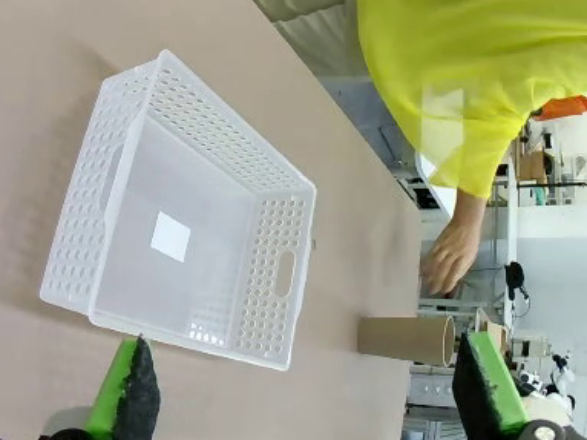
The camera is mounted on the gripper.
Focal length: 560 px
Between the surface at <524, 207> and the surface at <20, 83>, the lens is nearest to the surface at <20, 83>.
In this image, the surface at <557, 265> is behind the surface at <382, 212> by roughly 2.664 metres.
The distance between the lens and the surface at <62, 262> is 0.387 metres.
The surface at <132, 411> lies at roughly 0.121 metres from the camera.
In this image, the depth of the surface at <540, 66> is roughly 0.879 metres.
